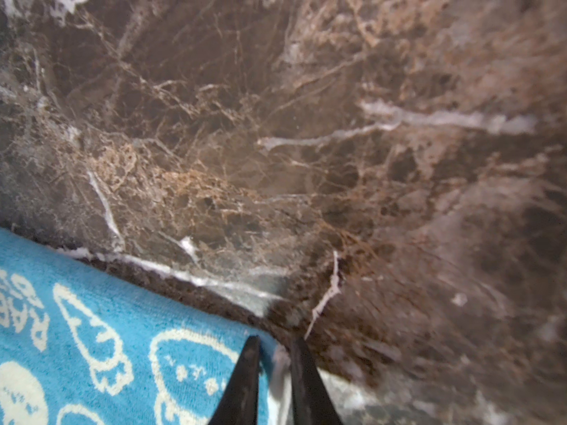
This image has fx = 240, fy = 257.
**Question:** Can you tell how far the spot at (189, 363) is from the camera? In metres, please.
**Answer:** 0.104 metres.

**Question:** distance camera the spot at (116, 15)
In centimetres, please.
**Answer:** About 10.0 centimetres from the camera.

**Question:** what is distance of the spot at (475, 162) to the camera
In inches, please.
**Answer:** Maybe 2.9 inches.

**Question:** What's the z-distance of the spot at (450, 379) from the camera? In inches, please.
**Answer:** The depth is 3.3 inches.

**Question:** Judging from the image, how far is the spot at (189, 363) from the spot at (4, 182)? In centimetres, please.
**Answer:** ~15.1 centimetres

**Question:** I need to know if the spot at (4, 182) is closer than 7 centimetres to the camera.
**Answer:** no

